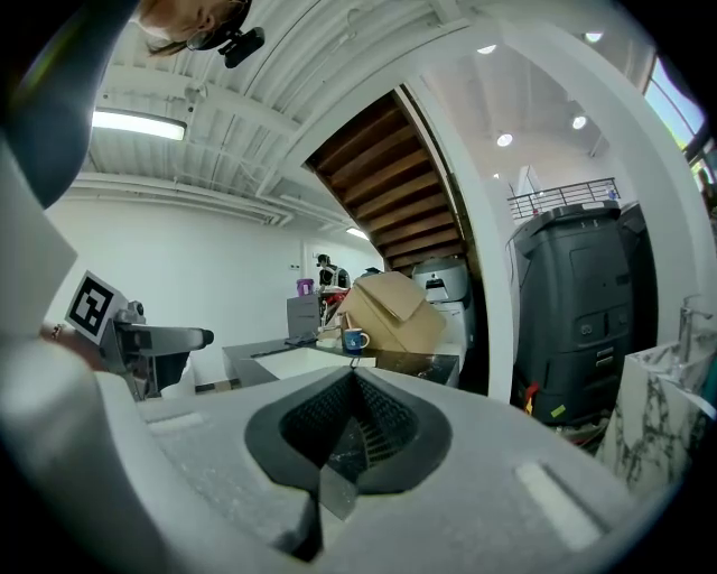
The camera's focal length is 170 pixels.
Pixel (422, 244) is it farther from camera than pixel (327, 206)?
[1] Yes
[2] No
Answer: 2
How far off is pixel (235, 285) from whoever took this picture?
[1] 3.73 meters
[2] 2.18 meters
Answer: 2
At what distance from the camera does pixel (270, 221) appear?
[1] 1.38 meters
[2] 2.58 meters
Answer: 2
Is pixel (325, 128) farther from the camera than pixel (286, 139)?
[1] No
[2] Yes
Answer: 1
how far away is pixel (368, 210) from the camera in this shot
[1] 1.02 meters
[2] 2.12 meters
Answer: 2
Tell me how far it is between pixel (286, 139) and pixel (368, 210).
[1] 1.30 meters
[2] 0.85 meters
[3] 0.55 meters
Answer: 1
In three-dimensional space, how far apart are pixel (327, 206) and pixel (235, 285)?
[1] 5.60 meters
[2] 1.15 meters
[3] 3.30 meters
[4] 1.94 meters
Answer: 4
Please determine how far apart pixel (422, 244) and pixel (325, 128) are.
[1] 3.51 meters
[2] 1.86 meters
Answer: 2
